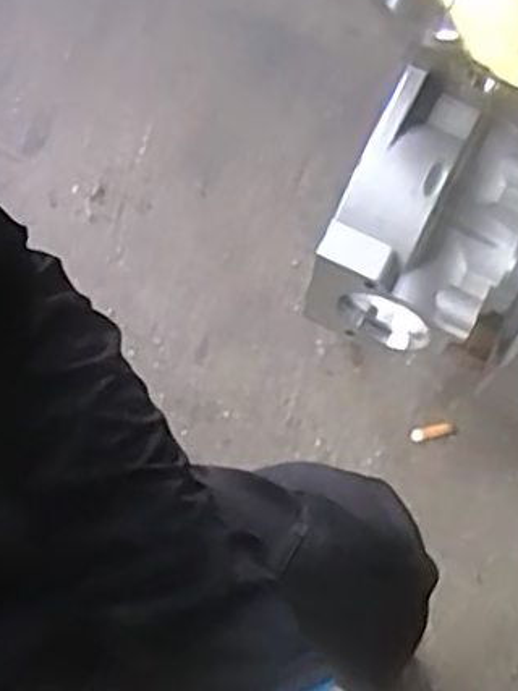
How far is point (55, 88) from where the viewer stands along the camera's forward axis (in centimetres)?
112.4

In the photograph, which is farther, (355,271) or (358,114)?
(358,114)

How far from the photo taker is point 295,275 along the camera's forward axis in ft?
3.517

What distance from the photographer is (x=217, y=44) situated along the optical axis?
1193mm

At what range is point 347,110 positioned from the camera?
1.163 meters

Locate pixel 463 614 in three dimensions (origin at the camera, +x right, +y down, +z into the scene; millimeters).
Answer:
(204, 269, 985)

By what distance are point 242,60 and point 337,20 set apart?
0.126 meters

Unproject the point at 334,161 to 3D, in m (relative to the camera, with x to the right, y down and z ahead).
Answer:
(0.084, -0.208, 1.122)

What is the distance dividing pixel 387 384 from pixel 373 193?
1.079 feet

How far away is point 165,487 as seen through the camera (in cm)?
39.8

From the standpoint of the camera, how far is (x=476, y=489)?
39.53 inches

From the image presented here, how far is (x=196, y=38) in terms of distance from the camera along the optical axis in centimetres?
119.5

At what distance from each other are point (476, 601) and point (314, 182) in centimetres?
48.3

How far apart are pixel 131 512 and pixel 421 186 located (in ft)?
1.422

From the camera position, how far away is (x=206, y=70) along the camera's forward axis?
3.856 ft

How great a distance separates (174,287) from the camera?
41.77 inches

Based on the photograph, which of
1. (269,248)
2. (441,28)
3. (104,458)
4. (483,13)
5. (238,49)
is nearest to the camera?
(104,458)

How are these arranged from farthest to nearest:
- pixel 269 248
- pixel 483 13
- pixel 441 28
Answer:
pixel 269 248 → pixel 441 28 → pixel 483 13

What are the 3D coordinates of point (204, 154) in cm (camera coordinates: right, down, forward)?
(-6.2, -21.7, 111.6)

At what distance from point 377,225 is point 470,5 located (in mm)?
195

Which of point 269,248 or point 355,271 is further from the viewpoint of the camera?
point 269,248

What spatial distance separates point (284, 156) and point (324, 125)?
0.066 meters
